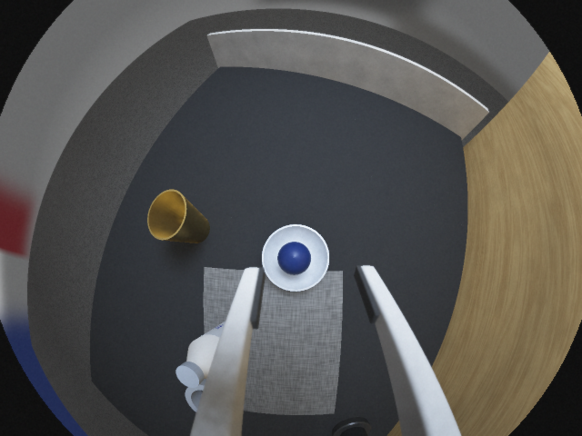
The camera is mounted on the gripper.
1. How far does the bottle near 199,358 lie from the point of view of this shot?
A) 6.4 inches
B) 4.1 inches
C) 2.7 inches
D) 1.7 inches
A
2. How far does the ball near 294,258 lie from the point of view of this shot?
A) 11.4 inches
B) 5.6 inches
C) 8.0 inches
A
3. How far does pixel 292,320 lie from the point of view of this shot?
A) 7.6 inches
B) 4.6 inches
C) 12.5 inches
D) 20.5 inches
C
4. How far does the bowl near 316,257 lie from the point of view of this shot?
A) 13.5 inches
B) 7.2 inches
A
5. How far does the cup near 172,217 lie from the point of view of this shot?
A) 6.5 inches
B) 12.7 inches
B
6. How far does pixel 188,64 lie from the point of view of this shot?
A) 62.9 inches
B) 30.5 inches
A
